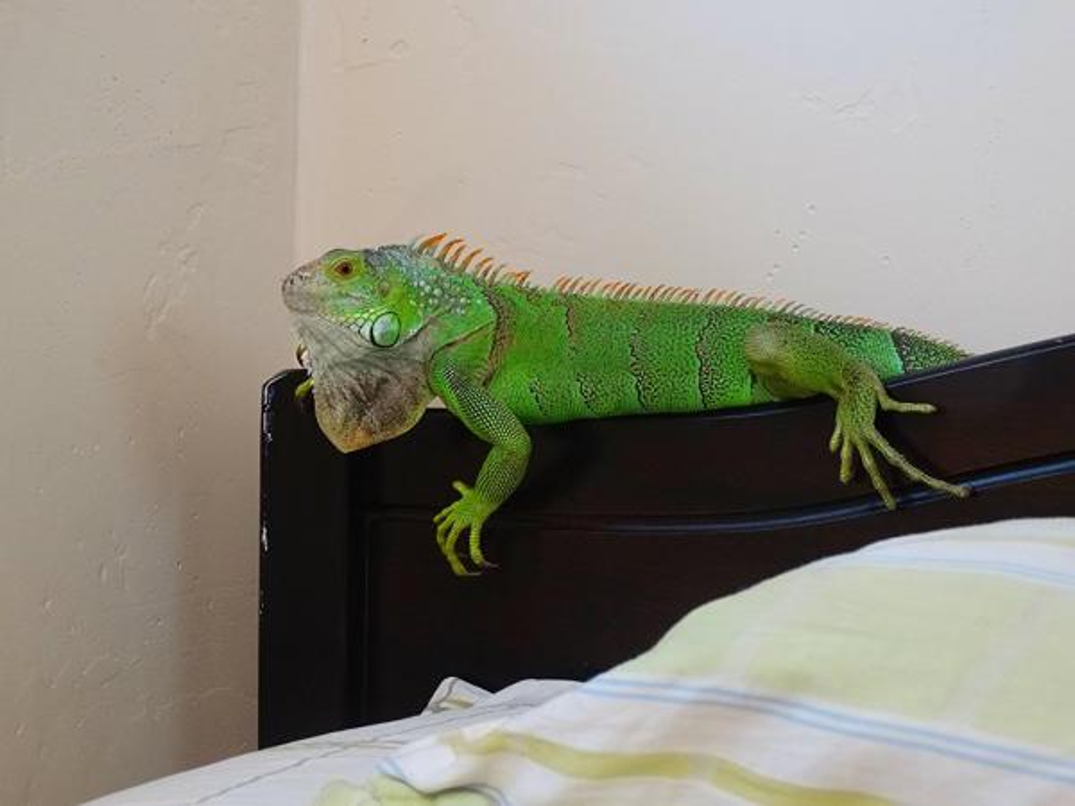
how far apart pixel (368, 613) and the green iguana at (568, 359) approx. 20.5 centimetres
Does the green iguana at (568, 359) fall at a range of less than 55 centimetres from the camera? True or false? false
What is the depth value of pixel (368, 613)? approx. 105.1 centimetres
